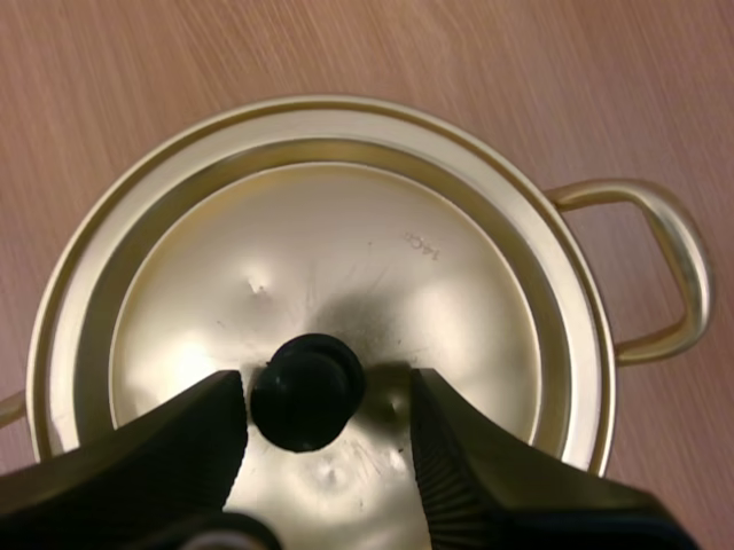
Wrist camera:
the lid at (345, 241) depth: 14 cm
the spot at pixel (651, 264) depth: 20 cm
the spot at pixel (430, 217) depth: 14 cm
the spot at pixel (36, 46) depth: 21 cm
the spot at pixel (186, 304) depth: 14 cm
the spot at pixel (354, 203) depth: 14 cm
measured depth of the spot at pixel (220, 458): 11 cm
